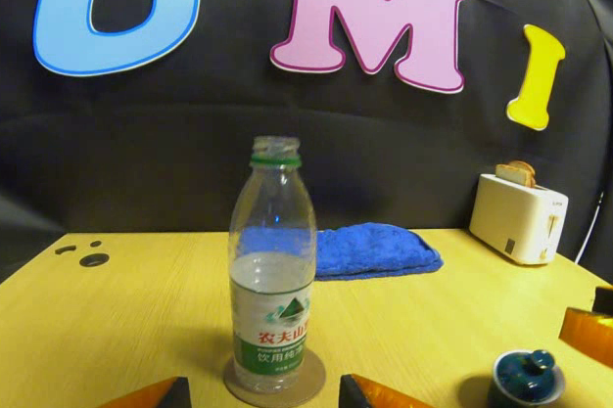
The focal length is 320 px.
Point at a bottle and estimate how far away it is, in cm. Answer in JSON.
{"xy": [272, 267], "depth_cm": 18.9}
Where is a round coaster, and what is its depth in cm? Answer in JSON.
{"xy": [278, 400], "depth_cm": 23.4}
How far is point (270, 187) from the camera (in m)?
0.179
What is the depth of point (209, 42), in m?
0.364
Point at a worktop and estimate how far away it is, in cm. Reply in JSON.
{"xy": [101, 321], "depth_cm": 32.9}
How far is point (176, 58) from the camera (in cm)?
37.1
